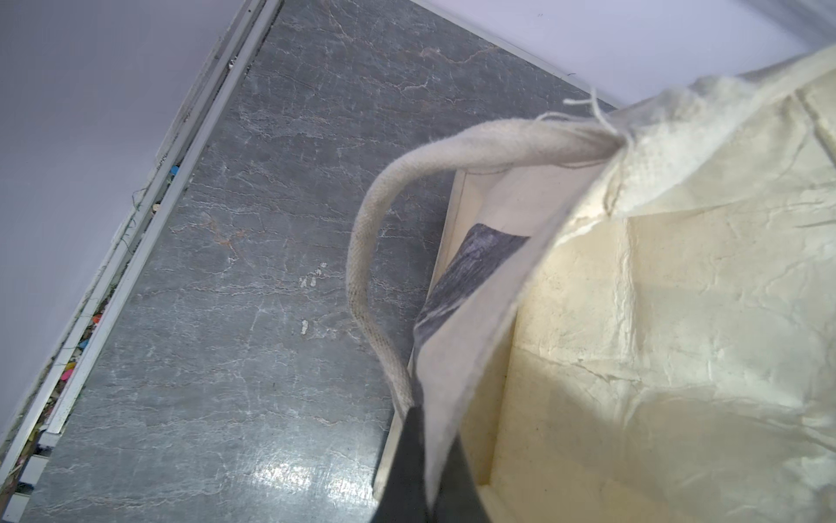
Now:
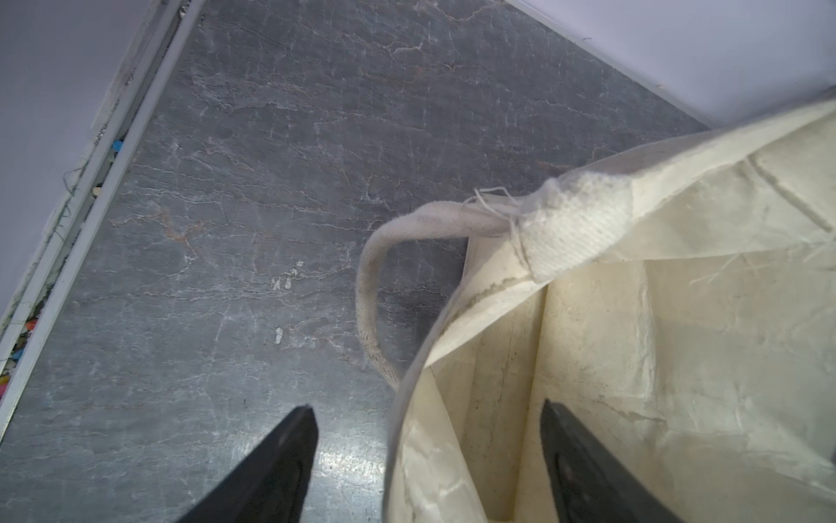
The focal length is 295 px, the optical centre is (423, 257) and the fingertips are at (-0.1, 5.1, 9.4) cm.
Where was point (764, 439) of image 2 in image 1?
[731, 386]
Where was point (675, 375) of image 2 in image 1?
[653, 335]
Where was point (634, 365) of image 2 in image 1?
[611, 329]
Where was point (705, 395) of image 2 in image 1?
[681, 351]
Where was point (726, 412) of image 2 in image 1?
[699, 365]
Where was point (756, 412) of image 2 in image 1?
[726, 362]
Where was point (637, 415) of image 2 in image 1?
[612, 376]
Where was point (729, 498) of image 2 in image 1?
[697, 440]
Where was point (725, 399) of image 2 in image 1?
[699, 353]
